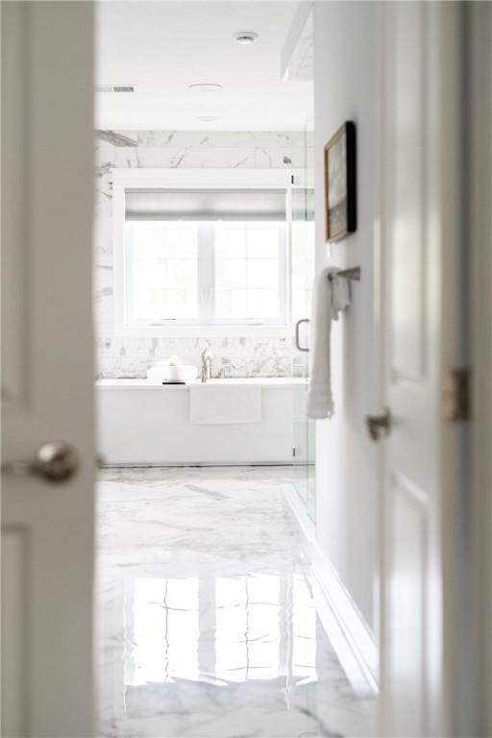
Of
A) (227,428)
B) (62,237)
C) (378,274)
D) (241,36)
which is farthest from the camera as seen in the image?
(227,428)

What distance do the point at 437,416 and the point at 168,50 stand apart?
13.4 feet

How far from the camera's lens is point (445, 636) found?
1.41 meters

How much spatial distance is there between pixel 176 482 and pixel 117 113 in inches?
114

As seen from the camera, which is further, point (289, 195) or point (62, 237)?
point (289, 195)

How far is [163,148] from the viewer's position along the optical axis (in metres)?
7.05

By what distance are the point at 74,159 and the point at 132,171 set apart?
19.2 feet

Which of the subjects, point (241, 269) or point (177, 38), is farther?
point (241, 269)

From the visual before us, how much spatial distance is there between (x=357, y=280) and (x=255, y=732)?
4.77ft

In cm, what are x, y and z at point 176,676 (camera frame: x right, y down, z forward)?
(-21, 94, 254)

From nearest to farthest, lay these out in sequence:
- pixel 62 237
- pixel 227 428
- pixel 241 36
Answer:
pixel 62 237, pixel 241 36, pixel 227 428

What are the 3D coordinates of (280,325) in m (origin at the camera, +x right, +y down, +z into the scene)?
(0.30, -0.38, 7.21)

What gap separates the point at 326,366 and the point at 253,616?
98cm

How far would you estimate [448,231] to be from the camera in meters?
1.40

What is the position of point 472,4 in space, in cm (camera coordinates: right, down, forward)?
(39, -63, 142)

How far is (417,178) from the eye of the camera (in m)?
1.54

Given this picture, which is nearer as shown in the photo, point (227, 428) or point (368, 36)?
point (368, 36)

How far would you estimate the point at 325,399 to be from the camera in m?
3.14

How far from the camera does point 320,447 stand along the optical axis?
376 cm

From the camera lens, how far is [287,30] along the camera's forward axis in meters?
4.55

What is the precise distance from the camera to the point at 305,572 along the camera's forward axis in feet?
12.0

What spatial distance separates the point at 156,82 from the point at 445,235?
461cm

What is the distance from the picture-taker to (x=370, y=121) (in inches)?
102
